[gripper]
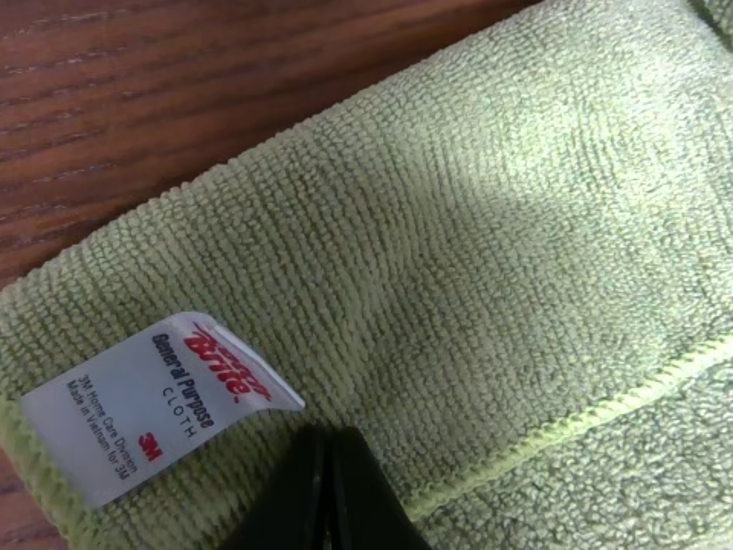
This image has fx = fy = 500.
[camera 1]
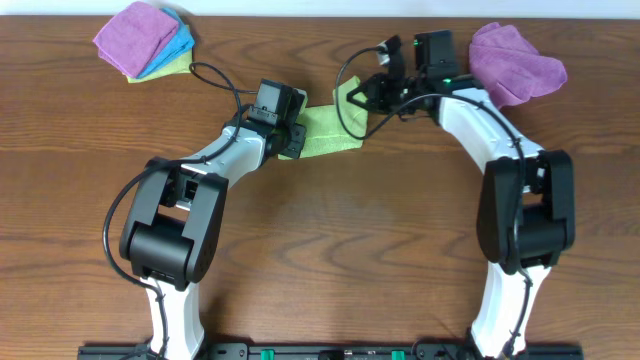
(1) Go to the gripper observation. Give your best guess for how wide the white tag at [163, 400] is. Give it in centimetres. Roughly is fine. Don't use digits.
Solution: Two centimetres.
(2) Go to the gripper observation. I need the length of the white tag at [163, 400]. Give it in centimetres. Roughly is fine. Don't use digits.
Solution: Four centimetres.
